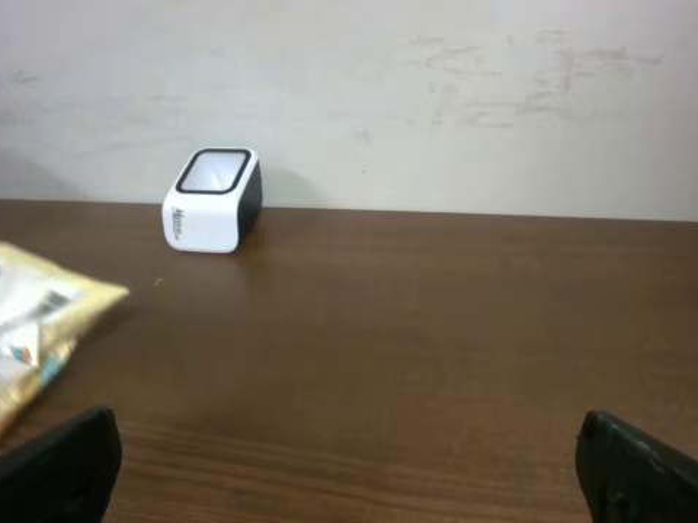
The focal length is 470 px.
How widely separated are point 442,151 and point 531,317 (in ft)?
0.83

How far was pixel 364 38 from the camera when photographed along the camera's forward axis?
535 millimetres

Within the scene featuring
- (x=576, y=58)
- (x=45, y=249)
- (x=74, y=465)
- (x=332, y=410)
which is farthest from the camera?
(x=45, y=249)

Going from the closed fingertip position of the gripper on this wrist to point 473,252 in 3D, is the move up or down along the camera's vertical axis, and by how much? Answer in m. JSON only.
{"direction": "up", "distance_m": 0.045}

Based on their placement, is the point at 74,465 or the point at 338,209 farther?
the point at 338,209

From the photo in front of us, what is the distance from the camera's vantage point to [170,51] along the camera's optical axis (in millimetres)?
579

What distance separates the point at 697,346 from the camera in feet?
1.24

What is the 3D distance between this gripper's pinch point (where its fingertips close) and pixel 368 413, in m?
0.24

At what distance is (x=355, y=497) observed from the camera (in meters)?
0.27

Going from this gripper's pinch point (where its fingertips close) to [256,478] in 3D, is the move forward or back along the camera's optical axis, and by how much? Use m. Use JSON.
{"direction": "forward", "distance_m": 0.189}

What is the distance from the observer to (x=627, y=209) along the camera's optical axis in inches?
22.97

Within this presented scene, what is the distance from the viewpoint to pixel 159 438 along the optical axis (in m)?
0.31

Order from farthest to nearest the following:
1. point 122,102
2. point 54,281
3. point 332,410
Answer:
point 122,102 > point 54,281 > point 332,410

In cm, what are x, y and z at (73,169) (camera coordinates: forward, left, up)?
(68.4, 40.4, 13.5)

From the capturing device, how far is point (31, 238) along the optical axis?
592mm

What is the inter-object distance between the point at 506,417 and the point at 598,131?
1.263 feet

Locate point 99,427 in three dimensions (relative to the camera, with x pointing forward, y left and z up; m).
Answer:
(0.088, 0.047, -0.031)

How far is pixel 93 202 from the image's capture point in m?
0.70

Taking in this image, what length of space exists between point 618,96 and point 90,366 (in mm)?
593

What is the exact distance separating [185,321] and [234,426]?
5.61 inches

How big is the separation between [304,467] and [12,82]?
66.4 cm

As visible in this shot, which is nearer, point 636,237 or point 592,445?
point 592,445

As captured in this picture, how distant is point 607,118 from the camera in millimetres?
534

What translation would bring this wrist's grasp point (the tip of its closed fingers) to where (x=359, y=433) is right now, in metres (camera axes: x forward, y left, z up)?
(0.217, -0.008, -0.079)

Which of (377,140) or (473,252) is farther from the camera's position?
(377,140)

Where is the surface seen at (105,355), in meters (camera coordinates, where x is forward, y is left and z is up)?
(0.390, 0.203, -0.078)

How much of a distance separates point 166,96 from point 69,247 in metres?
0.23
